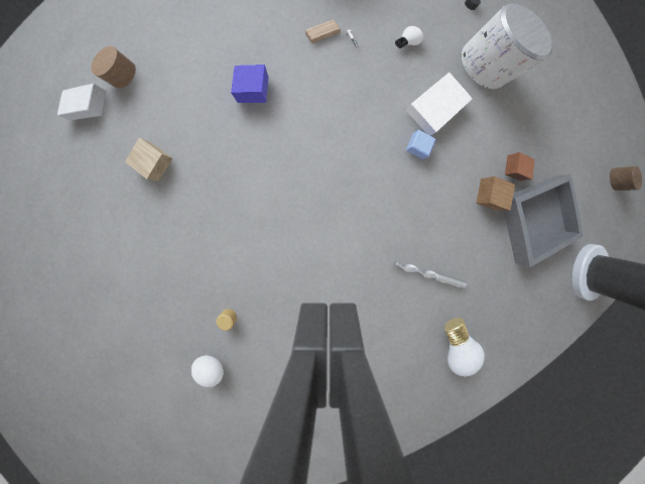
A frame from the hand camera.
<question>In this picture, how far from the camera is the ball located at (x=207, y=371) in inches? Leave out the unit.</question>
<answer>12.3</answer>
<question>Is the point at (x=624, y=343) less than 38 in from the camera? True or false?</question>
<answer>False.</answer>
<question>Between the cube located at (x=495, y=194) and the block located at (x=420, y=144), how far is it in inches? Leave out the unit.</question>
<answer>4.1</answer>
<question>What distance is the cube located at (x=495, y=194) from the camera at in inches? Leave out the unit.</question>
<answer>12.2</answer>
